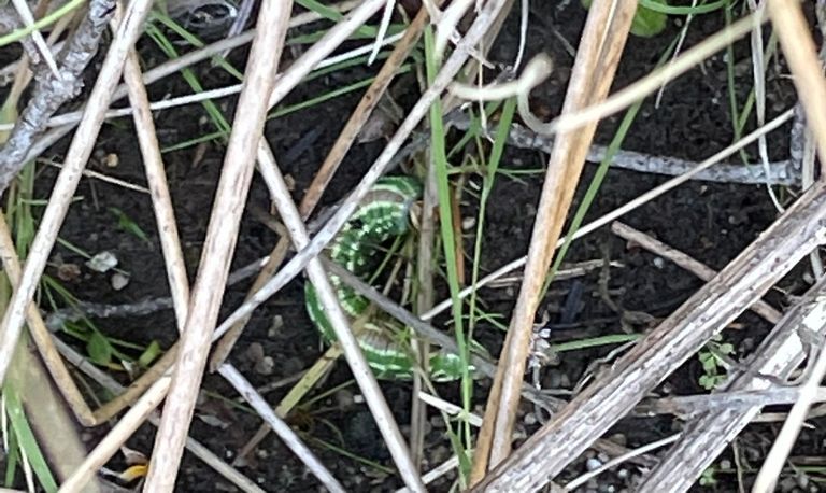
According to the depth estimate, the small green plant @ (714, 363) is 29 centimeters from the camera.
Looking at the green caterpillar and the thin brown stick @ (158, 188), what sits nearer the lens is the thin brown stick.
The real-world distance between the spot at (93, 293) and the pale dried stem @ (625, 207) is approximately 9 centimeters.
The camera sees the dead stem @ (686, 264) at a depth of 29 centimeters.
